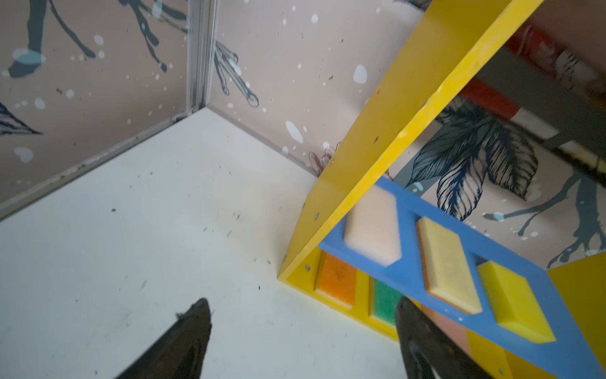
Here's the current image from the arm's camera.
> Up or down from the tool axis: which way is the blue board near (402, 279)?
Down.
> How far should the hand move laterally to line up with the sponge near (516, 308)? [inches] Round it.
12 inches to the right.
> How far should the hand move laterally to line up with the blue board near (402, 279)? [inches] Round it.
5 inches to the right.
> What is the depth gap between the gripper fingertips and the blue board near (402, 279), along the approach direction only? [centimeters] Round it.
14 centimeters.
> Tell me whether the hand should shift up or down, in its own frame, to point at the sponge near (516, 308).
Down.
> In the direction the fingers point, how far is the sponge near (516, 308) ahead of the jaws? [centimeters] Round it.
13 centimeters.
